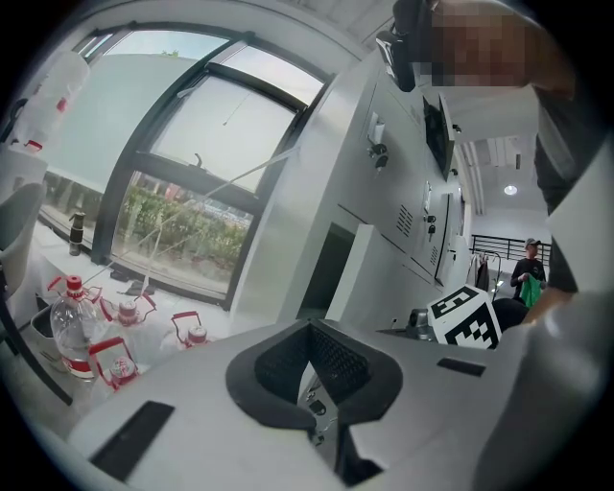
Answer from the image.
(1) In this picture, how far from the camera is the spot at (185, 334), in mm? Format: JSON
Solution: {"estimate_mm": 373}
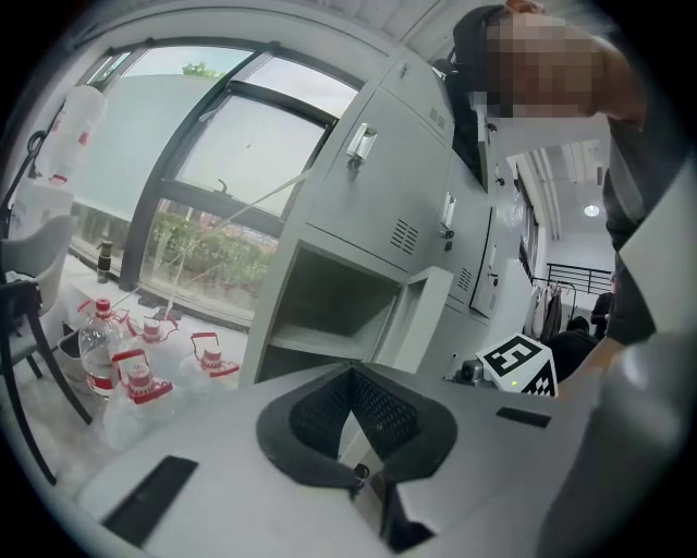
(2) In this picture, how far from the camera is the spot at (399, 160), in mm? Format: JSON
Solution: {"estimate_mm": 324}
